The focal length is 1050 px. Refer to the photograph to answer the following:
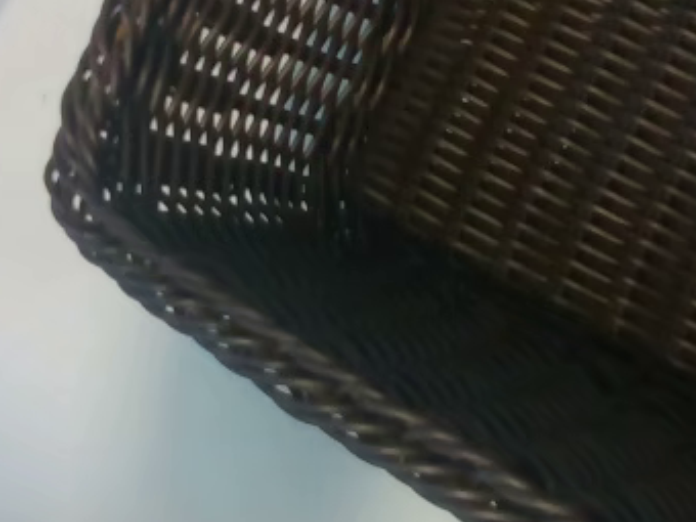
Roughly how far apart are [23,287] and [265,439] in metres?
0.16

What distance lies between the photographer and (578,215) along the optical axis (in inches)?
12.44

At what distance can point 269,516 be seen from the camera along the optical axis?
390 mm

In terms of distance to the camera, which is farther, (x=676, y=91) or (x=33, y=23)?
(x=33, y=23)

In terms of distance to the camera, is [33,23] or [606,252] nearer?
[606,252]

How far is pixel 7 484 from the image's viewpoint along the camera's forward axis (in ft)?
1.52

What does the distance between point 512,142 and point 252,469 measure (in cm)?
16.1

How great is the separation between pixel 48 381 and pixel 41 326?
27mm

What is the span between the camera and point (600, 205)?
1.027 ft

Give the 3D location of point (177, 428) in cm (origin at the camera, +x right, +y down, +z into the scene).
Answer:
(-6.7, 6.6, 42.6)

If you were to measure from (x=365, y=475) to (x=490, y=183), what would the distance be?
11.6 cm

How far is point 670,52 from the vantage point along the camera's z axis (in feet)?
1.01

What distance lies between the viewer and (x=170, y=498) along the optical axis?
417mm

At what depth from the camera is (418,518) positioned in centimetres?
35.7

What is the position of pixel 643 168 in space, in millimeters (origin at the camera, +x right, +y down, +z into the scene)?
(89, -28, 309)

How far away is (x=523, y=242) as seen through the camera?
1.057ft

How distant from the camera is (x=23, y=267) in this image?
1.623ft

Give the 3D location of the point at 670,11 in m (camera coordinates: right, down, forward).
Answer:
(0.097, -0.076, 0.310)

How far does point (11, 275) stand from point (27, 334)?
0.100 ft

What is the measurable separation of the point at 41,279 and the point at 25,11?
0.12m
